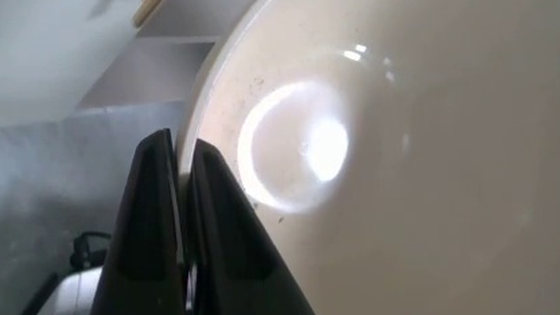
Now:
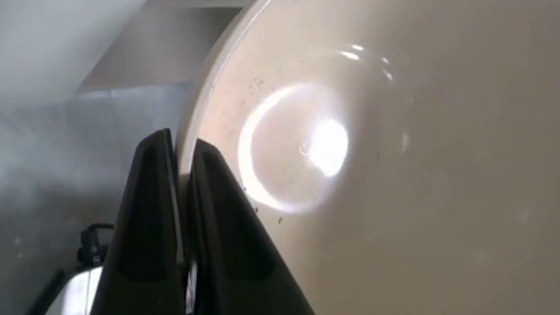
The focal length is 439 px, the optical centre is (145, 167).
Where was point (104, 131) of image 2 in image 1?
[99, 145]
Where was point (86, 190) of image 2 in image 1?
[81, 200]
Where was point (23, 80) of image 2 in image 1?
[24, 102]
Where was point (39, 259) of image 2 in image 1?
[36, 263]
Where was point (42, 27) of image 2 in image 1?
[41, 62]
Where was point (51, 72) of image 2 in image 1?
[50, 95]
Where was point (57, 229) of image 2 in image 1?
[53, 236]
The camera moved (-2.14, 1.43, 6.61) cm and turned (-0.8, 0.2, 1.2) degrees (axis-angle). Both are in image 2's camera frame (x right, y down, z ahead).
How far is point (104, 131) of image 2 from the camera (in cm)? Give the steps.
Same point in image 1: (99, 145)
Lens distortion: small
Without the rotation = (99, 145) rotated by (0.8, -0.2, -1.2) degrees = (97, 140)
Shift in y = 140 − 131 = 9 px, too small to triangulate
Estimated depth ≈ 87.6 cm
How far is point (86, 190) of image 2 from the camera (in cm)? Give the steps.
Same point in image 1: (81, 200)
Lens distortion: small
Without the rotation = (81, 200) rotated by (0.8, -0.2, -1.2) degrees = (80, 195)
Shift in x = 80 − 86 = -6 px, too small to triangulate
Estimated depth ≈ 84.5 cm
